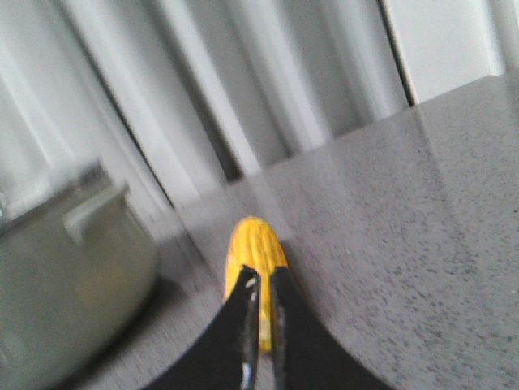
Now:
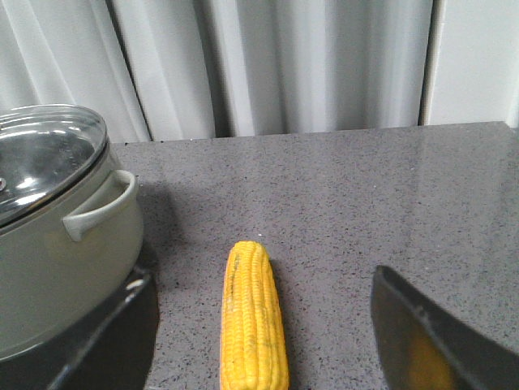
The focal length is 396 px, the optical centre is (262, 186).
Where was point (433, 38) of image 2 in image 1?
[387, 26]
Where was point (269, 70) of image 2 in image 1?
[256, 108]
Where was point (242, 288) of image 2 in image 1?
[241, 244]
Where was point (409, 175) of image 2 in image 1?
[406, 139]
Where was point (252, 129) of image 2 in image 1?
[257, 164]
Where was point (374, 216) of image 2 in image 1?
[377, 176]
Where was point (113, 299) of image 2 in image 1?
on the gripper
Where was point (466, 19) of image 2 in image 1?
out of view
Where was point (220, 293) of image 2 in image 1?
hidden
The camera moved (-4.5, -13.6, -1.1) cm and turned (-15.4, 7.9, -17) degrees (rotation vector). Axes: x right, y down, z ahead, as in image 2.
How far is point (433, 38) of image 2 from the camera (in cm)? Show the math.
Same point in image 1: (387, 26)
Lens distortion: small
Corrected for the turn = (387, 26) rotated by (15.4, -7.9, 17) degrees = (404, -61)
Parallax in y = -61 - 38 = -99 px
Pixels from centre = -61 - 186 = -247 px
Depth = (focal length · move down - pixels from centre · move ahead) / parallax = (396 · (-13.6) - (-247) · (-1.1)) / (-99) = (-5385.6 - 271.7) / (-99) = -5657.3 / (-99) = 57.1 cm
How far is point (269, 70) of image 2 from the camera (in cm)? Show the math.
Same point in image 1: (256, 108)
Lens distortion: small
Corrected for the turn = (256, 108) rotated by (15.4, -7.9, 17) degrees = (241, -18)
Parallax in y = -18 - 70 = -88 px
Pixels from centre = -18 - 186 = -204 px
Depth = (focal length · move down - pixels from centre · move ahead) / parallax = (396 · (-13.6) - (-204) · (-1.1)) / (-88) = (-5385.6 - 224.4) / (-88) = -5610 / (-88) = 63.8 cm
